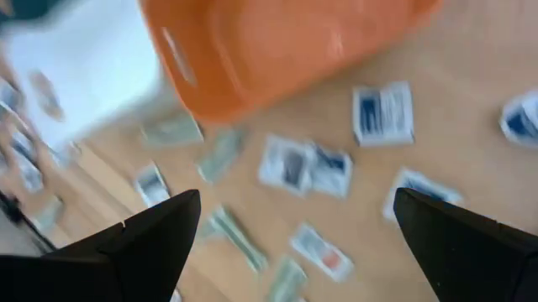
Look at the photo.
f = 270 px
Longest visible extent of the small packet at 316,250 (cm)? Round it. Don't use digits.
seven centimetres
I'd like the distance from the camera to the small packet at 316,250. (in cm) Round it. Don't use digits.
twenty-nine centimetres
